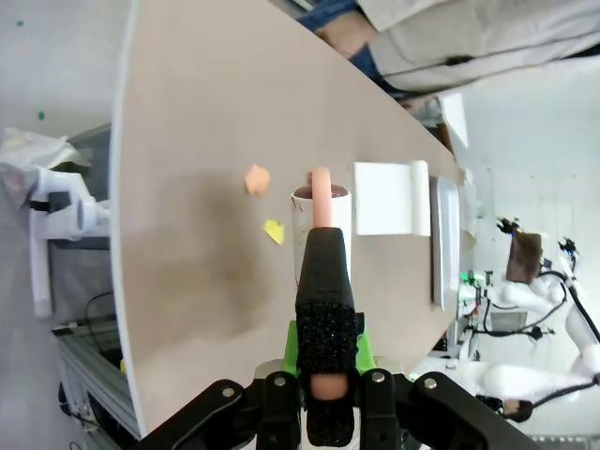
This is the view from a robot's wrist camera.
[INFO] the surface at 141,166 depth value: 21.8 centimeters.
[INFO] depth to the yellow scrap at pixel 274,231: 33.2 centimeters.
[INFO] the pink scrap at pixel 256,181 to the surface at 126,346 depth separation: 10.7 centimeters.
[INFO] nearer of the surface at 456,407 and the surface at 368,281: The surface at 456,407.
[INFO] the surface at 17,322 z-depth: 69.8 centimeters.
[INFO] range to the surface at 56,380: 76.6 centimeters.
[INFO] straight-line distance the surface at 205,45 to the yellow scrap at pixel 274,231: 18.7 centimeters.
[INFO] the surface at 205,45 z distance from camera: 26.1 centimeters.
